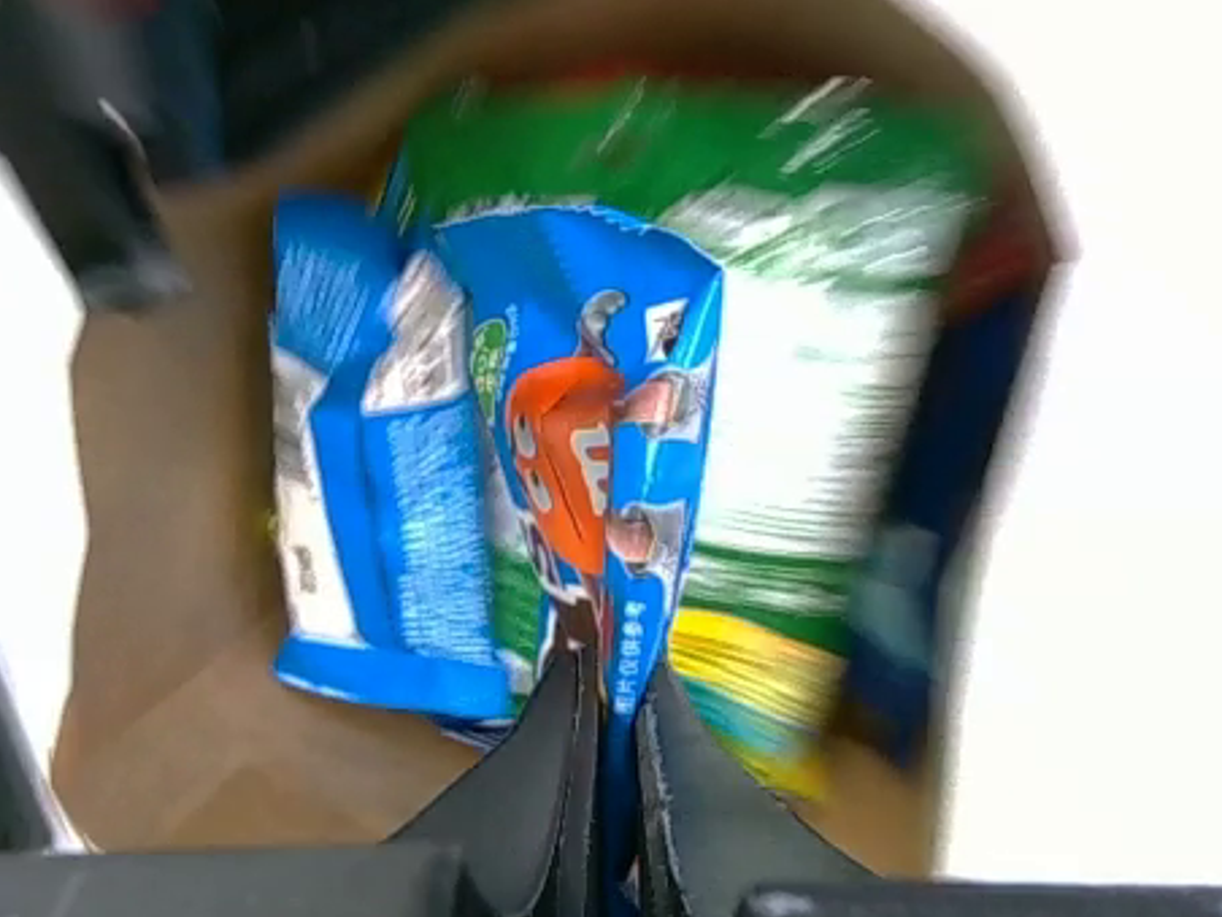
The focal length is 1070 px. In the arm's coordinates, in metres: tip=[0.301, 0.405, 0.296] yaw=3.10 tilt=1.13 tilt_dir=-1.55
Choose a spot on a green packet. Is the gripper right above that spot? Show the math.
Green packet: at (828, 196)
Where the gripper would land: (614, 653)
Gap right in the picture ≈ 0.037 m
Gap up in the picture ≈ 0.100 m
Picture right, in the arm's axes = (cos(yaw), sin(yaw)) = (cos(3.10), sin(3.10)) = (-0.999, 0.042)
Picture up, in the arm's axes = (-sin(yaw), cos(yaw)) = (-0.042, -0.999)
Move = gap right · picture right + gap up · picture up = 0.037 · (-0.999, 0.042) + 0.100 · (-0.042, -0.999) = (-0.041, -0.098) m
New position = tip + move = (0.301, 0.405) + (-0.041, -0.098) = (0.260, 0.307) m
Length of the move = √((-0.041)² + (-0.098)²) = 0.106 m
Lined up (within 0.02 m)? 0.106 ≥ 0.02, so no
